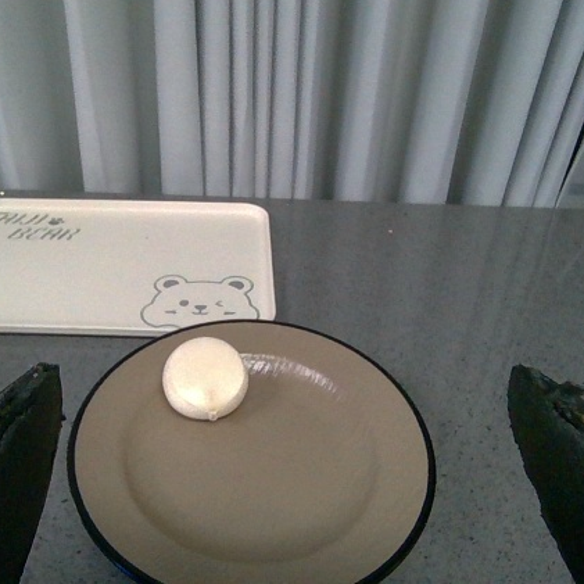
[request] lateral offset of the plate at pixel (305,486) from the end effector's fingertips. In millimeters, please. Tell me briefly.
[reply] Best guess: 40 mm to the right.
[request] Going 400 mm along the direction the fingers point: short of the plate at pixel (305,486) still? Answer yes or no.
[reply] No.
[request] up/down in my cam frame to face the plate at pixel (305,486)
Answer in a sentence.
[reply] Camera frame says down.
